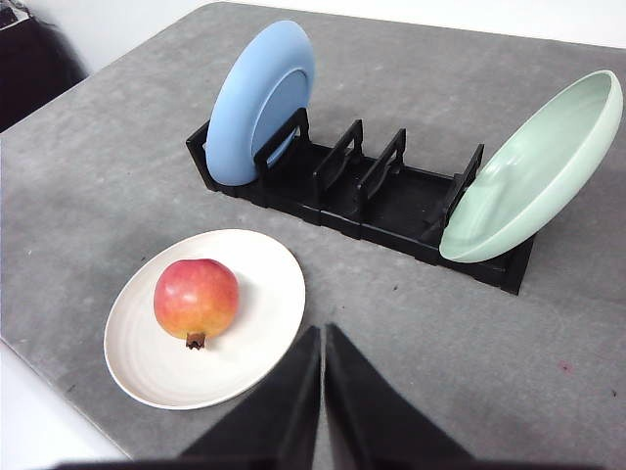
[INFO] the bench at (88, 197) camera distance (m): 0.620
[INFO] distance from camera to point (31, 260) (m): 0.554
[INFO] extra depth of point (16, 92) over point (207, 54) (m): 0.668
